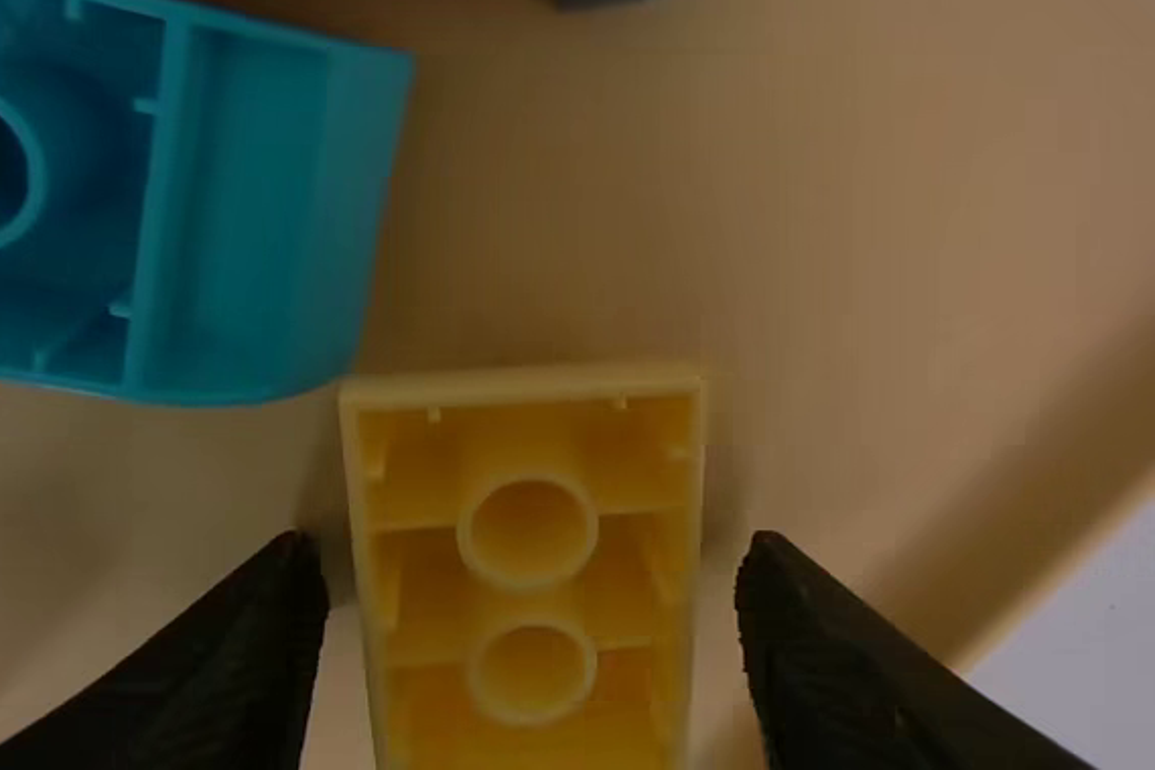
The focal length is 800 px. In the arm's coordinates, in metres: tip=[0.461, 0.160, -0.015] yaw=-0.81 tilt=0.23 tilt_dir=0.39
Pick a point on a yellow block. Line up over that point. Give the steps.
Yellow block: pixel (530, 588)
Spot straight below the gripper: (527, 578)
Error right in the image ≈ -0.001 m
Error up in the image ≈ 0.009 m
Image right, in the arm's axes = (cos(yaw), sin(yaw)) = (cos(-0.81), sin(-0.81)) = (0.689, -0.724)
Image up, in the arm's axes = (-sin(yaw), cos(yaw)) = (0.724, 0.689)
Move = error right × image right + error up × image up = -0.001 × (0.689, -0.724) + 0.009 × (0.724, 0.689) = (0.006, 0.007) m
Target = tip + move = (0.461, 0.160) + (0.006, 0.007) = (0.467, 0.167) m
Distance to move = √(0.006² + 0.007²) = 0.009 m
Lined up before the move (within 0.02 m)? 0.009 < 0.02, so yes
